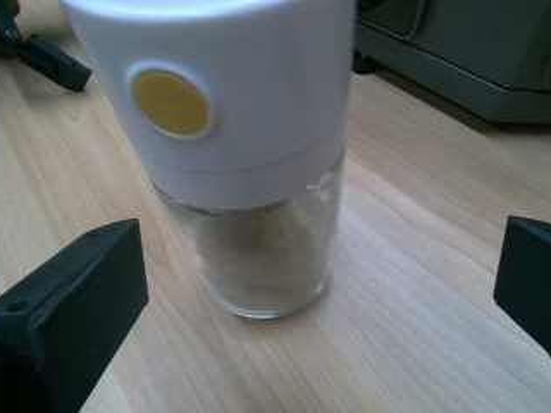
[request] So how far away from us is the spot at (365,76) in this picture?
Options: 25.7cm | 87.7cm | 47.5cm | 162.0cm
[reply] 25.7cm
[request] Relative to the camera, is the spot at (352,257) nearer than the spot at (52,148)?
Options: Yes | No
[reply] Yes
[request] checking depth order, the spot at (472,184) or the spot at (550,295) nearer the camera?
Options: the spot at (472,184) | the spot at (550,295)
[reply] the spot at (550,295)
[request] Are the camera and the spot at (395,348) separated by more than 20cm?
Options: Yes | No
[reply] No
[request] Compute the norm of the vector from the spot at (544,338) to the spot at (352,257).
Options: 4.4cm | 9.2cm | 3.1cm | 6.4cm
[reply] 9.2cm
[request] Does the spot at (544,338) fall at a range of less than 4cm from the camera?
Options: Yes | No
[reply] No
